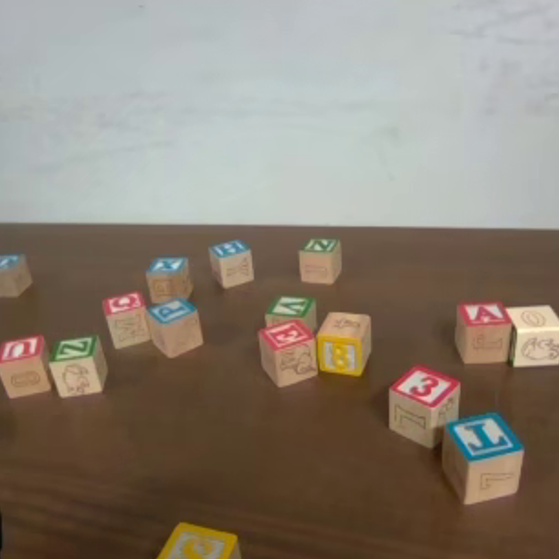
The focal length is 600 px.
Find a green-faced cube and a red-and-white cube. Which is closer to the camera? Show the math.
Green-faced cube: pixel (75, 357), depth ≈ 40.7 cm
Red-and-white cube: pixel (424, 393), depth ≈ 33.6 cm
Compare the depths: 33.6 < 40.7
Closer to the camera: red-and-white cube
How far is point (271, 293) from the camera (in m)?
0.522
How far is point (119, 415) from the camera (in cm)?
39.6
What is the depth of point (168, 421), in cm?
38.5
